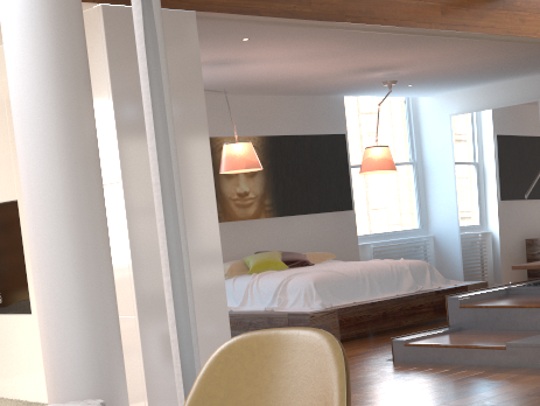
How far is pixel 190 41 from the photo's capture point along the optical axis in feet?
19.9

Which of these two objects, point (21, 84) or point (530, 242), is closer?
point (21, 84)

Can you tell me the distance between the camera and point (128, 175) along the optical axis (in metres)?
5.76

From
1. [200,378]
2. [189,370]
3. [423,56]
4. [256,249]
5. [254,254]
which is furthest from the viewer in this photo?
[256,249]

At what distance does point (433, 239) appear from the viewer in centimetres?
1263

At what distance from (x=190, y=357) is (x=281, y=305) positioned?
15.8ft

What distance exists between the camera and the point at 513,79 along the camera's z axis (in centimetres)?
1152

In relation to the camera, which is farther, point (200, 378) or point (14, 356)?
point (14, 356)

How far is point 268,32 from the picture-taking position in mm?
7386

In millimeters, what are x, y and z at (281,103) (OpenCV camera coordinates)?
(133, -1048, 11138)

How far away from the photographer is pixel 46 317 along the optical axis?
14.3ft

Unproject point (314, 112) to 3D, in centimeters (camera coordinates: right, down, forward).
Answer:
(49, -98, 1141)

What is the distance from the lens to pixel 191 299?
3956 mm

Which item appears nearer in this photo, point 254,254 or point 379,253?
point 254,254

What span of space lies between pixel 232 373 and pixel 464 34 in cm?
532

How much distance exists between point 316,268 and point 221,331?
330 centimetres

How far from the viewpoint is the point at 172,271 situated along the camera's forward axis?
13.2ft

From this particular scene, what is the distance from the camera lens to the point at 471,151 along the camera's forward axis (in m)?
11.9

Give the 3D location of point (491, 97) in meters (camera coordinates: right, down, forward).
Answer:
(2.53, -1.21, 11.80)

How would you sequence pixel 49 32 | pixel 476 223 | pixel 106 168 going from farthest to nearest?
pixel 476 223 → pixel 106 168 → pixel 49 32

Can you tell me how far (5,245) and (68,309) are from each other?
2.86 m

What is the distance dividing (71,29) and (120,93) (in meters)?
1.38

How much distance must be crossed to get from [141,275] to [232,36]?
2352 millimetres
